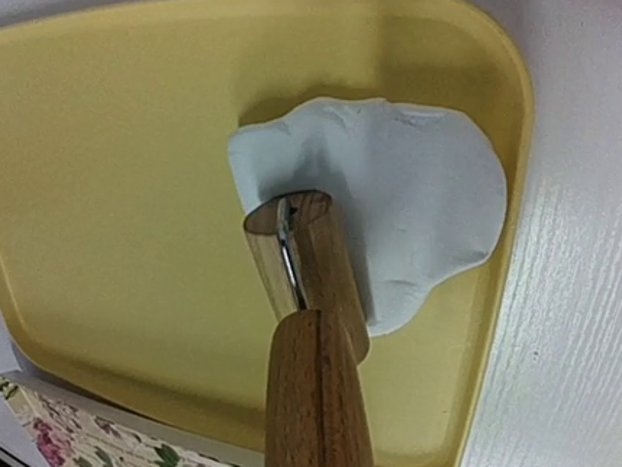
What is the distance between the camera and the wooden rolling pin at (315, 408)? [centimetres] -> About 10.5 centimetres.
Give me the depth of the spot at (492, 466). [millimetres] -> Roughly 207 millimetres from the viewpoint.
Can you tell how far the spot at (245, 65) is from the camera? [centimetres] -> The camera is 17.3 centimetres from the spot at (245, 65).
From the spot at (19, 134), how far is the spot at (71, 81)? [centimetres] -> roughly 5.7 centimetres
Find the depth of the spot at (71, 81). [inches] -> Looks like 8.2 inches.
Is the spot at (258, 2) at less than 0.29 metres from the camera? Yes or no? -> Yes
